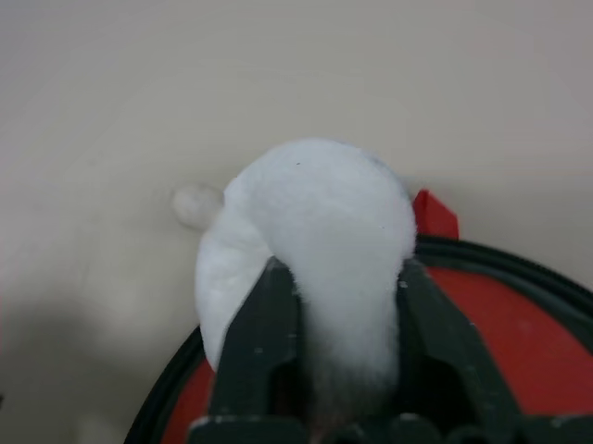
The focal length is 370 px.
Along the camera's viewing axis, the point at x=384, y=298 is 0.07 m out.
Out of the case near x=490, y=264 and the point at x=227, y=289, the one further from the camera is the case near x=490, y=264.
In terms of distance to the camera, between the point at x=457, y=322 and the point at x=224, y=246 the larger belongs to the point at x=224, y=246.
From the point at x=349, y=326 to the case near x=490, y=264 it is 0.09 m.
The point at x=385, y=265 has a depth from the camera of 0.07 m.
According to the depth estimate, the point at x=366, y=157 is 0.08 m from the camera.
